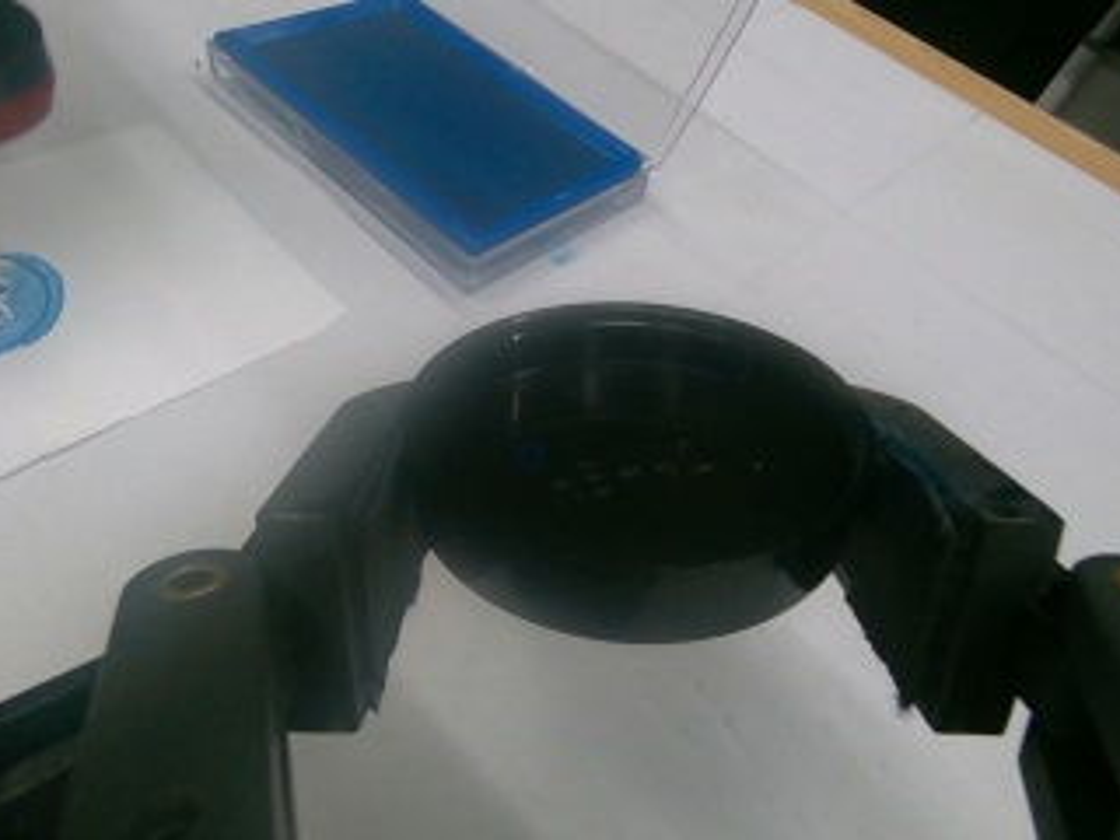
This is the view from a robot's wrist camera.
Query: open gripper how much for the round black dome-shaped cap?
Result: Around 5.2 cm across.
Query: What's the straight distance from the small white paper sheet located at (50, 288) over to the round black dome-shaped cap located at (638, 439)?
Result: My estimate is 17.6 cm.
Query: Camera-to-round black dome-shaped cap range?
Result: It's roughly 11.1 cm from the lens.
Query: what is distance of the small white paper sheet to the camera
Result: 20.1 cm from the camera.
